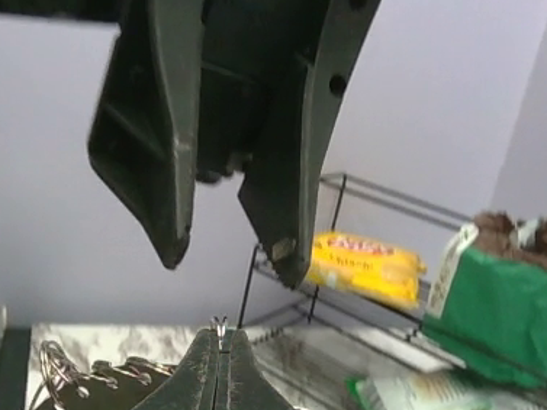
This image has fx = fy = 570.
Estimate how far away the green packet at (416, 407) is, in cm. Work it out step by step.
Actual span ≈ 13.8 cm
Endpoints: (360, 407), (491, 407)
Span in pixels = 491 - 360 = 131 px
Distance = focal length · actual span / span in pixels = 570 · 13.8 / 131 = 60.0 cm
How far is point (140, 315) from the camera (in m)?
0.842
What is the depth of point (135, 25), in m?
0.206
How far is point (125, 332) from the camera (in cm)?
79.3
